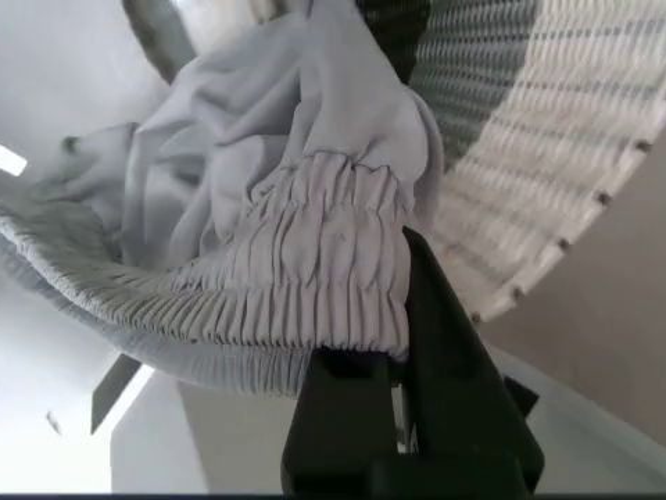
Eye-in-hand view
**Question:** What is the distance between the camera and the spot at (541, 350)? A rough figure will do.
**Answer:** I'd estimate 80 cm.

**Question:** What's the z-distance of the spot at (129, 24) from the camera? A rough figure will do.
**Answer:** Roughly 52 cm from the viewpoint.

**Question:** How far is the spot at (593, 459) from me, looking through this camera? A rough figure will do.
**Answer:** Maybe 75 cm.

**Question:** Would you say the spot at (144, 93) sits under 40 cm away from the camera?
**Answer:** no

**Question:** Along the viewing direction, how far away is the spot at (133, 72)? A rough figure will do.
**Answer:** It's about 54 cm away.

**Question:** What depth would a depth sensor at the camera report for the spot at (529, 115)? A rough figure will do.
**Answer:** It's about 36 cm away.

